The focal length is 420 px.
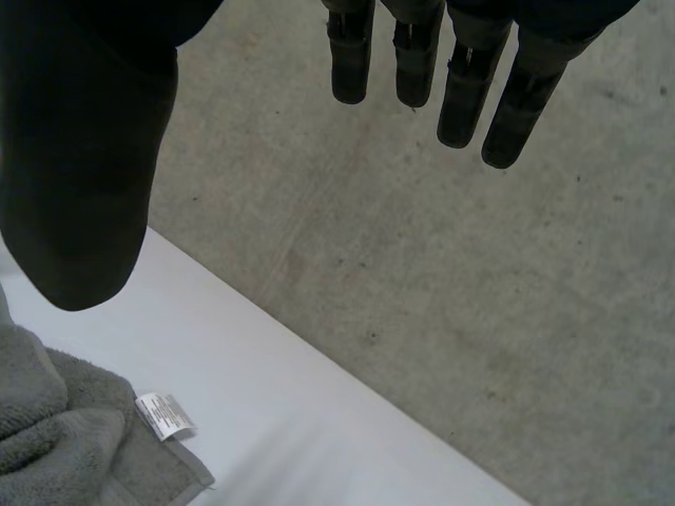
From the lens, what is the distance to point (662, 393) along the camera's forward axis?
0.565 meters

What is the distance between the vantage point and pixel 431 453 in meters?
0.597

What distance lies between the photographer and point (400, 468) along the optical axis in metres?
0.520

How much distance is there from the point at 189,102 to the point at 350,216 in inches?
15.43

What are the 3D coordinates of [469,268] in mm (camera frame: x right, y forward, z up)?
(210, 642, -29)

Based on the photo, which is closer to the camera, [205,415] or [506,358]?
[205,415]

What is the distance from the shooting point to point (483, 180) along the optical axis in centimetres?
63.2

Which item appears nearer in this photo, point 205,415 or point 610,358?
point 205,415

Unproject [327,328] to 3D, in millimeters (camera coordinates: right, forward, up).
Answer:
(-11, 717, -136)

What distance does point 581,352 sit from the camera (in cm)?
59.5

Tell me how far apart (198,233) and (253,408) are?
1.362ft

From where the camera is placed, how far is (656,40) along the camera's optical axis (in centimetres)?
55.9

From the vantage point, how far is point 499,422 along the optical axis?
63.2 centimetres

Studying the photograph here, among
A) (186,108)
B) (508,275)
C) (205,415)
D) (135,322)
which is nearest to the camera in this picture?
(205,415)

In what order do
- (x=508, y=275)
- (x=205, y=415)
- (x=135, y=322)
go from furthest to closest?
(x=508, y=275)
(x=135, y=322)
(x=205, y=415)

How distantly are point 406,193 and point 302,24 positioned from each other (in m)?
0.349

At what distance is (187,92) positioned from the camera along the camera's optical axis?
794mm

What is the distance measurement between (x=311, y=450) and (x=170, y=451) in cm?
16.8

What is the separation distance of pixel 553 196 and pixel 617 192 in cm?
8.2

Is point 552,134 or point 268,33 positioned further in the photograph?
point 268,33

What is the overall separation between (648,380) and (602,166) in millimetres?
305

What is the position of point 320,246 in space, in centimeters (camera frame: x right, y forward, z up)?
(-2.4, 71.8, 0.6)

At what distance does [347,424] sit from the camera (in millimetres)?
552
